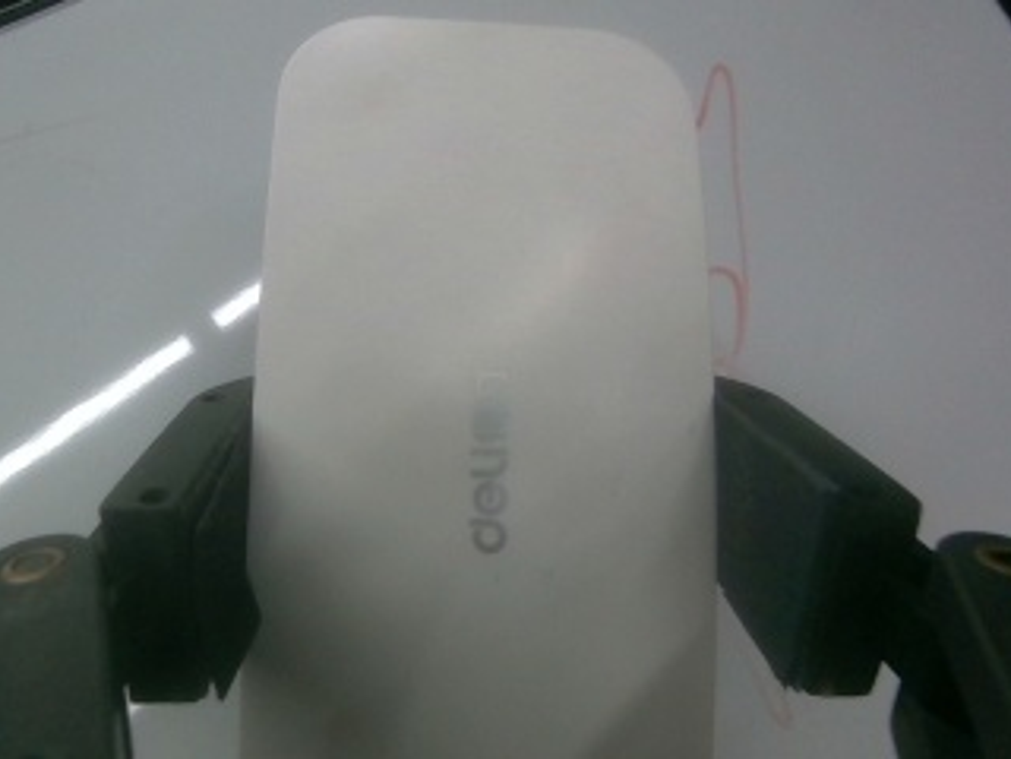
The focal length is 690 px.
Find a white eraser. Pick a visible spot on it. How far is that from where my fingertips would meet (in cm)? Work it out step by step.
Where the fingertips would meet: at (469, 425), depth: about 11.4 cm
White eraser: at (481, 536), depth: about 8.6 cm
Forward = object depth - fingertip depth = 8.6 - 11.4 = -2.8 cm
Right of the fingertips: about -0.1 cm
Down from the fingertips: about 1.2 cm
Straight-line distance = sqrt(forward^2 + right^2 + down^2) = sqrt((-2.8)^2 + (-0.1)^2 + 1.2^2) = 3.0 cm
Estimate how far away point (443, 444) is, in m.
0.087
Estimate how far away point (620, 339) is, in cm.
9.0
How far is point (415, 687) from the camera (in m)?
0.085
